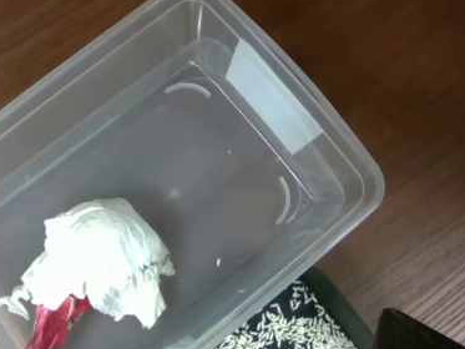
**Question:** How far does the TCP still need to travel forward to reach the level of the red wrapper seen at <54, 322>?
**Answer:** 15.6 centimeters

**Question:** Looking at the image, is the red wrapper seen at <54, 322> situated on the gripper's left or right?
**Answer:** left

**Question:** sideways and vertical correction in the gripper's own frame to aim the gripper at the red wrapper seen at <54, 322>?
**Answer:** left by 9.4 centimeters, down by 15.1 centimeters

